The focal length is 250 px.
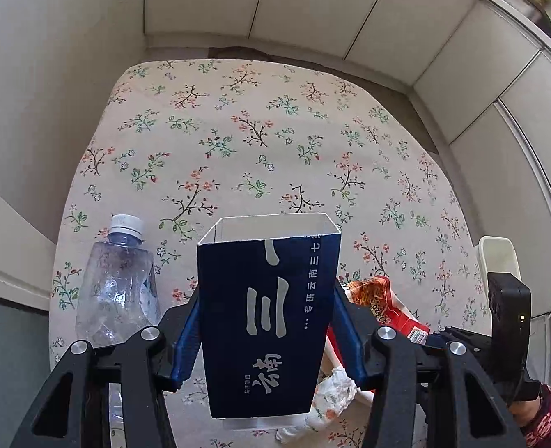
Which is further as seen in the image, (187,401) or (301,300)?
(187,401)

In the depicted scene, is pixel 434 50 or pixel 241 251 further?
pixel 434 50

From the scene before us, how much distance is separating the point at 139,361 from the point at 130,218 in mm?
162

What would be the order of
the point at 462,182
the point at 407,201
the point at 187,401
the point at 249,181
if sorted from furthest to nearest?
the point at 462,182 → the point at 407,201 → the point at 249,181 → the point at 187,401

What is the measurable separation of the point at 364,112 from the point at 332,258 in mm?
403

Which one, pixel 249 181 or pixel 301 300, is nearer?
pixel 301 300

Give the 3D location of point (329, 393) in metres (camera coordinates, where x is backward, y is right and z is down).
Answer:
(-0.172, 0.045, 0.139)

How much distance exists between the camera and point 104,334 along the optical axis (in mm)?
154

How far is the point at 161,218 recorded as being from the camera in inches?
9.28

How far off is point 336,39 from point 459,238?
85.6 cm

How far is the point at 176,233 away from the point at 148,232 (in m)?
0.029

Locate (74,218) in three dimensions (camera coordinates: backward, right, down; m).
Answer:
(-0.204, -0.211, -0.005)

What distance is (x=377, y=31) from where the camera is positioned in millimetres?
720

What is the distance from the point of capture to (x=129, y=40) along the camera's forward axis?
539 millimetres

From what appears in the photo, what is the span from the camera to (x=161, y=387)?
5.9cm

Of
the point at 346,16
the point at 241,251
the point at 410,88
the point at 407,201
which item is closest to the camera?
the point at 241,251

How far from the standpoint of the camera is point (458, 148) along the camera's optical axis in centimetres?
78.7

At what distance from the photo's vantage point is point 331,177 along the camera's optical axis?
0.319m

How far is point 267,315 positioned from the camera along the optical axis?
0.098 meters

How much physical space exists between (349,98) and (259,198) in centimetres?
28.6

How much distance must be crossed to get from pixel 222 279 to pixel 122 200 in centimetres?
20.2

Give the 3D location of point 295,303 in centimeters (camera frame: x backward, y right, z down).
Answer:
(-9.7, 0.8, 3.2)

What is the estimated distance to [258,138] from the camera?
0.299 m
